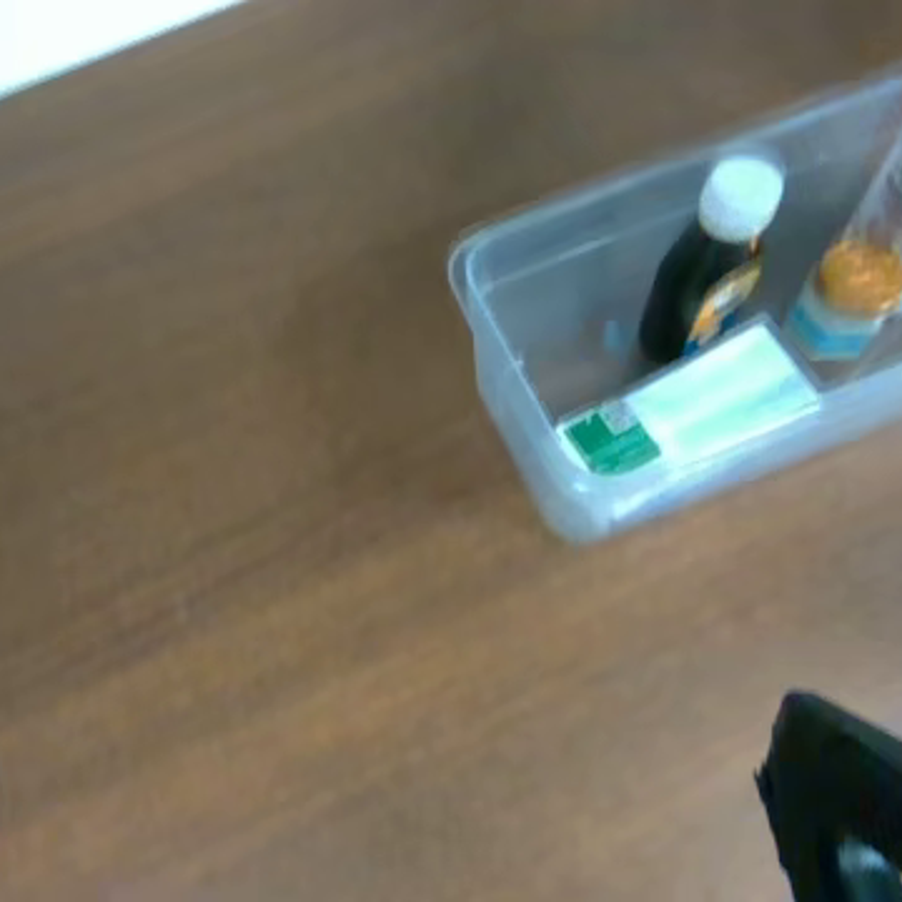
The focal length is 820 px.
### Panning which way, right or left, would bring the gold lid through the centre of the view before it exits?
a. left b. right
b. right

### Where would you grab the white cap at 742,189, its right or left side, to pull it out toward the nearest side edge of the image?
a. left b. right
b. right

